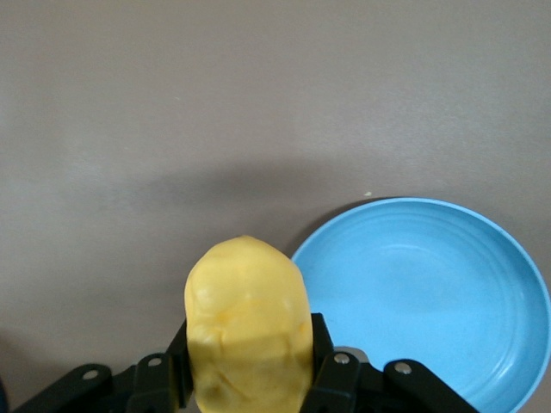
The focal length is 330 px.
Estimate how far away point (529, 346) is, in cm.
23.9
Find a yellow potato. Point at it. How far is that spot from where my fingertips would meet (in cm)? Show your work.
Where the fingertips would meet: at (255, 329), depth ~ 16.4 cm
Yellow potato: at (247, 309), depth ~ 12.4 cm
Ahead = object depth - fingertip depth = 12.4 - 16.4 = -4.0 cm
Right of the fingertips ~ 0.0 cm
Down from the fingertips ~ -2.2 cm
Straight-line distance = sqrt(ahead**2 + right**2 + down**2) = sqrt((-4.0)**2 + 0.0**2 + (-2.2)**2) = 4.6 cm
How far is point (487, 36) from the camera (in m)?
0.233
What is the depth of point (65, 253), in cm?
31.6
